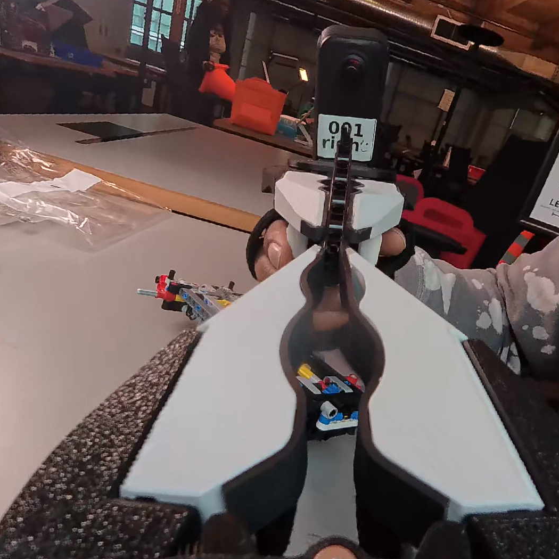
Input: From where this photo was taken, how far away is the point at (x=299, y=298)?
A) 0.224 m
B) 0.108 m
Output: B)
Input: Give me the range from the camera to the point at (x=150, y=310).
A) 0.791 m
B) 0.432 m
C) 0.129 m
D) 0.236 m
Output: B)
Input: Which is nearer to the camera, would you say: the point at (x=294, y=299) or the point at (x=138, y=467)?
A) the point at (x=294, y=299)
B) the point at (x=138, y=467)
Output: B)
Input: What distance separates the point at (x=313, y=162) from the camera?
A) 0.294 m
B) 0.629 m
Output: A)
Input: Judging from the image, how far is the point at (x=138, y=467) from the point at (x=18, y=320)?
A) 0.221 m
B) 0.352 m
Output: B)
